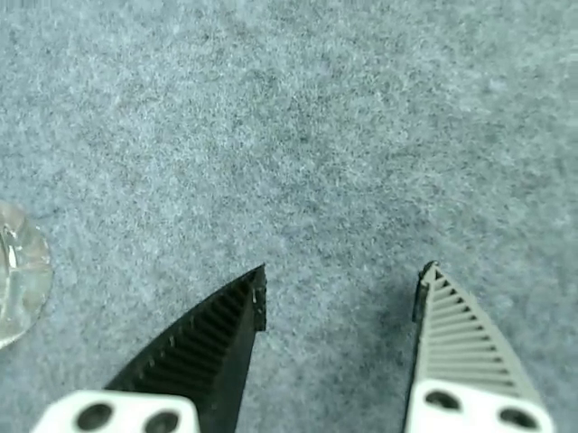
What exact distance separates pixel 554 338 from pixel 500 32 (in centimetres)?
9.6

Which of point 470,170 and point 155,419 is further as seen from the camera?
point 470,170

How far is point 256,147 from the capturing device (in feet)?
0.492

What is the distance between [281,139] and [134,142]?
0.204 feet

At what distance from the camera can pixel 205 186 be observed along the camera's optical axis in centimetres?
15.3

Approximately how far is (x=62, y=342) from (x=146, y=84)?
0.354 feet

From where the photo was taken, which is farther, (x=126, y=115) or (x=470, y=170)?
(x=126, y=115)

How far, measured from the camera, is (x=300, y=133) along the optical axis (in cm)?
14.6

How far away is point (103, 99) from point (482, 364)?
167 mm

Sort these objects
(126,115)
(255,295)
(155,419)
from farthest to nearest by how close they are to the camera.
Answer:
1. (126,115)
2. (255,295)
3. (155,419)

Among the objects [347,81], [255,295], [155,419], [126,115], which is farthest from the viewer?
[126,115]

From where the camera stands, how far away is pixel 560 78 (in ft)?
0.414

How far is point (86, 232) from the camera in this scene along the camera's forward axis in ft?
0.541

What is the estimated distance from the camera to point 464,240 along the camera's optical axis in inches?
4.97

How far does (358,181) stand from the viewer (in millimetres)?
138

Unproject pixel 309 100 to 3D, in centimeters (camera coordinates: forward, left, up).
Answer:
(14.7, -0.8, 4.2)

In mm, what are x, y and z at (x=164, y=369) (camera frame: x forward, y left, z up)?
(87, 26, -32)

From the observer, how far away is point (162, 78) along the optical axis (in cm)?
16.6

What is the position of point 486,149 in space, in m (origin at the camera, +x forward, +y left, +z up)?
(0.129, -0.062, 0.021)

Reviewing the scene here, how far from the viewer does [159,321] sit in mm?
150

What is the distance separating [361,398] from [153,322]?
0.256 ft

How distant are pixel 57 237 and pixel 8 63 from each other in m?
0.091
